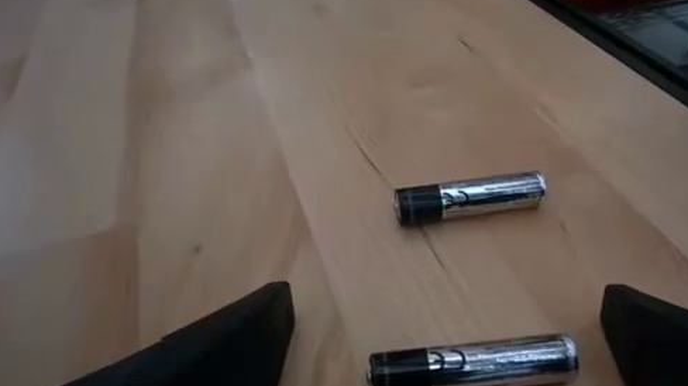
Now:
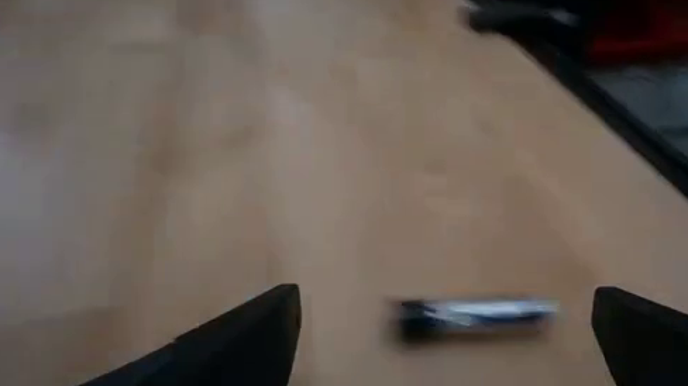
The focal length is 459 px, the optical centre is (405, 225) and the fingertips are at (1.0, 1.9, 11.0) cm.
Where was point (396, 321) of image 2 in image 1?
[397, 207]
